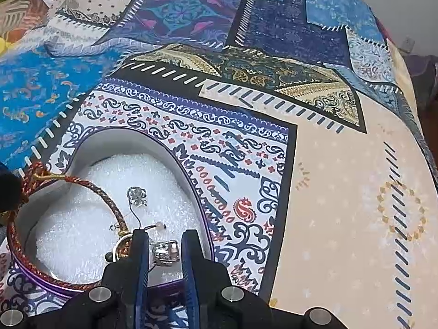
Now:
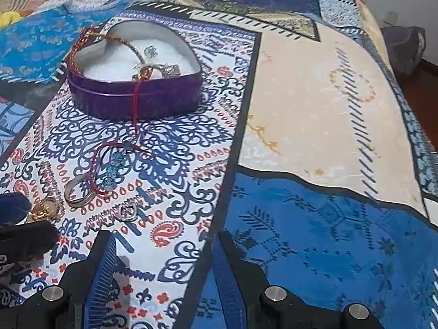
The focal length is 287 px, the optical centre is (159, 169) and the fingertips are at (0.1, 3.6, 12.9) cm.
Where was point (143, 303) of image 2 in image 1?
out of view
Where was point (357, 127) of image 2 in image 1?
[400, 289]
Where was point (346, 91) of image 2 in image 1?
[395, 226]
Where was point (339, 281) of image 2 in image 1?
out of view
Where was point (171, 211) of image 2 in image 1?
out of view
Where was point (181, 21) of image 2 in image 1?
[187, 104]
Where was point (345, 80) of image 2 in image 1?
[395, 204]
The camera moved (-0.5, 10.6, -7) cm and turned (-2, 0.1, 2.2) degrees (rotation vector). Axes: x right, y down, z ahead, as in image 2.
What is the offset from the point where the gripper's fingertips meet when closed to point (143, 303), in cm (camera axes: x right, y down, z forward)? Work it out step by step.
Match in image 1: out of view, so can't triangulate
Depth by eye ≈ 11.3 cm
Right of the camera ≈ -0.7 cm
Down from the camera ≈ 5.7 cm
From the fingertips = (right, down, depth) - fingertips = (-0.7, 5.7, 11.3) - (0.1, 3.6, 12.9) = (-0.8, 2.1, -1.6) cm
Between the fingers? maybe
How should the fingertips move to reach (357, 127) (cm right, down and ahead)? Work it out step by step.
Match in image 1: (400, 289)
Lens distortion: too large to triangulate
Depth by eye ≈ 19.8 cm
Right of the camera ≈ 16.7 cm
Down from the camera ≈ -3.6 cm
From the fingertips = (right, down, depth) - fingertips = (16.7, -3.6, 19.8) - (0.1, 3.6, 12.9) = (16.6, -7.2, 6.9) cm
Between the fingers? no
